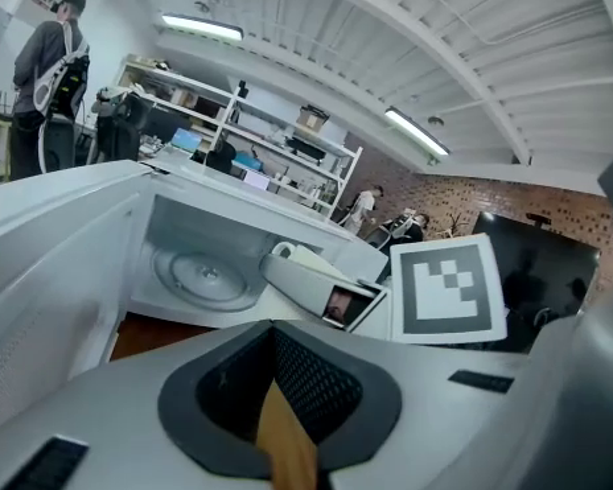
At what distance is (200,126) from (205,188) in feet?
9.36

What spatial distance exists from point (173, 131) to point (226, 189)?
2488 millimetres

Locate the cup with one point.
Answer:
(304, 263)

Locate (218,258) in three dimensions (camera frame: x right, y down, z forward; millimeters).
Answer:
(-218, 37, 470)

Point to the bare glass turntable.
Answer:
(202,276)

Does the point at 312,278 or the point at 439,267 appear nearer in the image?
the point at 439,267

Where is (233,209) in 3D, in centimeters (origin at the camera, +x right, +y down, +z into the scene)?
(-9.6, -4.6, 24.6)

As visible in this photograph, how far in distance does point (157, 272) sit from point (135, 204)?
20.5cm

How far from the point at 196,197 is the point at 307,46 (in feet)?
10.32

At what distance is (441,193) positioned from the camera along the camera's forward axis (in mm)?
3267

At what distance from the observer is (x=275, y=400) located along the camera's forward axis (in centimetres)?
28.5

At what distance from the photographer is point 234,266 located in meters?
0.48

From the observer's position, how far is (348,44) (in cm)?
169.9

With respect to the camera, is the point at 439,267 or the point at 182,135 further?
the point at 182,135

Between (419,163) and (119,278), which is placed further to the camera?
(419,163)

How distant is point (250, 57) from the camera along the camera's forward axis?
7.571ft

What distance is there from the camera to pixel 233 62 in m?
2.29

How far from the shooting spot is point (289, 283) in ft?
0.54

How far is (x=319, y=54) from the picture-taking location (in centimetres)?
205.7
